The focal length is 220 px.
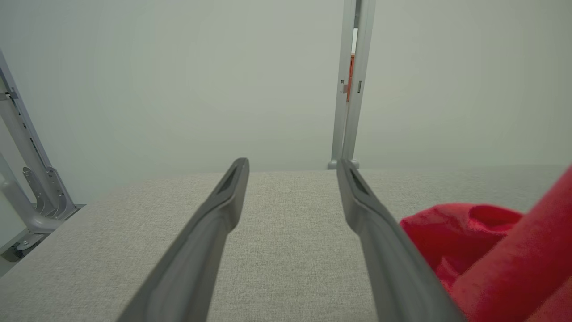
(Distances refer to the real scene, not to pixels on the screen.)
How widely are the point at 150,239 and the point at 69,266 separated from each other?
0.292 ft

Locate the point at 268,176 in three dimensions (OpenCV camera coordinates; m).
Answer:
(-0.033, 0.043, 0.414)

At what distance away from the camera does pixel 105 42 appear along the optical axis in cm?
56.9

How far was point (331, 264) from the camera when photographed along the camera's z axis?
0.232 meters

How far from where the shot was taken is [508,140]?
71.9 centimetres

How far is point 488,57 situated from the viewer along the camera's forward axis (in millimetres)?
604

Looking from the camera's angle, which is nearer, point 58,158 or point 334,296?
point 334,296

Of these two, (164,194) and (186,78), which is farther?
(186,78)

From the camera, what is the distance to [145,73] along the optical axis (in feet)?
1.987

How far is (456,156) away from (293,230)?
0.750 m

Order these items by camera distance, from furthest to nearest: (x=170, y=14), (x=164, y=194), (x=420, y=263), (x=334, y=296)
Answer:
(x=170, y=14), (x=164, y=194), (x=334, y=296), (x=420, y=263)

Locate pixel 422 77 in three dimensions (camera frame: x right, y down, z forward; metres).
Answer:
(0.396, -0.224, 0.628)

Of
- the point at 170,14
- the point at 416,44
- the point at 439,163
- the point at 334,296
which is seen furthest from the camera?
the point at 439,163

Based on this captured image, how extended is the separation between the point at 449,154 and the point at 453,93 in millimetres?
212

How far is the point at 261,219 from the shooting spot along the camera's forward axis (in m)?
0.296

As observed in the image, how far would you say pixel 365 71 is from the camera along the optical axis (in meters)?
0.620

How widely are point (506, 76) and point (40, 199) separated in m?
1.591

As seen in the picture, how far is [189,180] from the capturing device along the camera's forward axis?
0.408 metres

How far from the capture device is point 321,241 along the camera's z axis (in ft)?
0.852

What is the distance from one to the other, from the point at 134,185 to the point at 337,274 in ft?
1.272

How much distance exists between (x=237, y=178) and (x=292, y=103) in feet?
1.926

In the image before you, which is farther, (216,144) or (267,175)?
(216,144)

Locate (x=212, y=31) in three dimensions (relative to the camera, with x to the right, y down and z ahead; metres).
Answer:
(-0.192, -0.321, 0.568)
